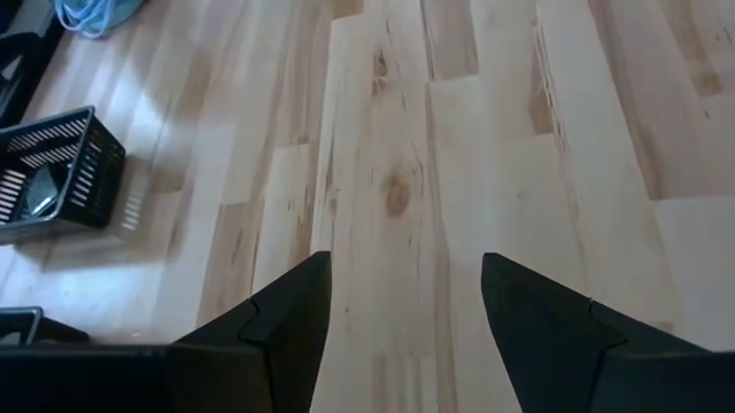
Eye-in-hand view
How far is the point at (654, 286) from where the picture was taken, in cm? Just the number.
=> 20.5
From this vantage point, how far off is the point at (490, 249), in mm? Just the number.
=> 238
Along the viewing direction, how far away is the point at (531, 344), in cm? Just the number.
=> 7.8
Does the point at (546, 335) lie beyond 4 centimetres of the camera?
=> Yes
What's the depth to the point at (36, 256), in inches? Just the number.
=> 13.9
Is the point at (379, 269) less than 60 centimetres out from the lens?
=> Yes
